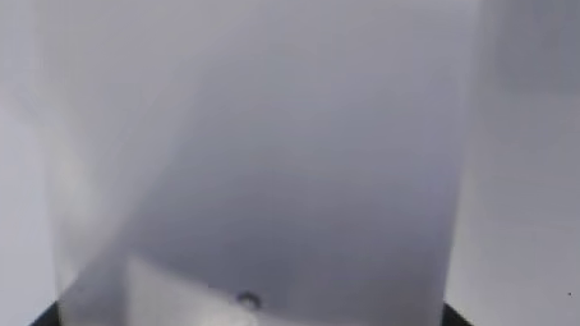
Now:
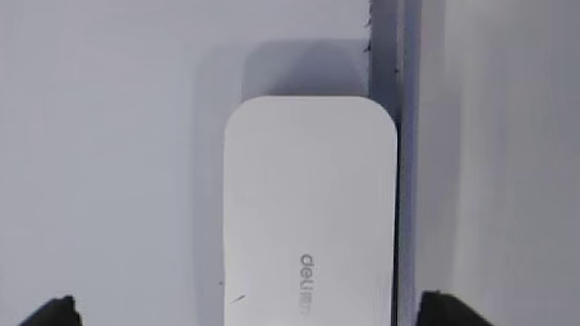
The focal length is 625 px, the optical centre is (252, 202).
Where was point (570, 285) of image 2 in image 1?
[561, 286]
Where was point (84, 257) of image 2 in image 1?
[3, 261]
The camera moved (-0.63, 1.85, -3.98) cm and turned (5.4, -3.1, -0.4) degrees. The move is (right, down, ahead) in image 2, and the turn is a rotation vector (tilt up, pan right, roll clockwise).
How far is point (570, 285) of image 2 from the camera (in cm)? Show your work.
In image 1: (561, 286)
Lens distortion: small
Without the rotation = (561, 286) rotated by (-5.4, 3.1, 0.4) degrees = (610, 353)
Parallax in y = 353 - 285 = 68 px
Pixels from centre = 353 - 202 = 151 px
Depth = (focal length * move down - pixels from centre * move ahead) / parallax = (625 * 1.85 - 151 * (-3.98)) / 68 = (1156.25 - (-600.98)) / 68 = 1757.23 / 68 = 25.8 cm
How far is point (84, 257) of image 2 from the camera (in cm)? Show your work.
In image 1: (3, 261)
Lens distortion: small
Without the rotation = (3, 261) rotated by (-5.4, 3.1, 0.4) degrees = (38, 318)
Parallax in y = 318 - 257 = 61 px
Pixels from centre = 318 - 202 = 116 px
Depth = (focal length * move down - pixels from centre * move ahead) / parallax = (625 * 1.85 - 116 * (-3.98)) / 61 = (1156.25 - (-461.68)) / 61 = 1617.93 / 61 = 26.5 cm
